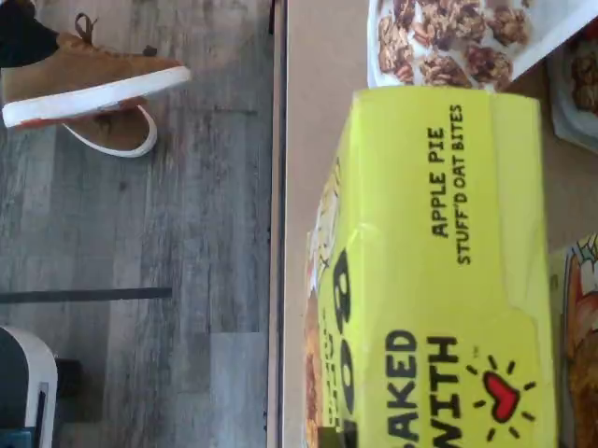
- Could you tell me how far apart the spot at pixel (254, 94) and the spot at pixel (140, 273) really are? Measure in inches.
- 16.2 inches
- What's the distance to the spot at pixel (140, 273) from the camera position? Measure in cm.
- 100.6 centimetres
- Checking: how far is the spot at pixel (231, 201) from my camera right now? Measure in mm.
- 1056 millimetres
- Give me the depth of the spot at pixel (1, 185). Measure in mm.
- 1029 millimetres
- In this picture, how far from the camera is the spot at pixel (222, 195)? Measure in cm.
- 105.7 centimetres
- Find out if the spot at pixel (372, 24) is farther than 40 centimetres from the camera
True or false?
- false
